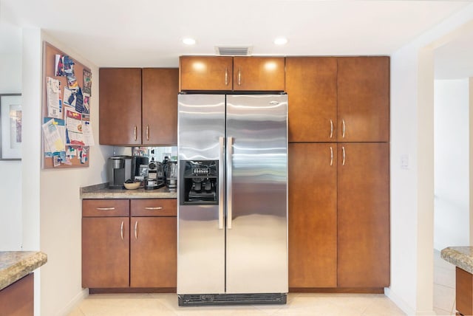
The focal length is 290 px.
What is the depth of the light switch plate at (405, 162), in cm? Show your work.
Opposite edges: (404, 154), (404, 169)
True span ≈ 12.8 cm
Apparent span = 169 − 154 = 15 px
Distance = focal length × true span / apparent span = 290 × 12.8 / 15 = 247.5 cm
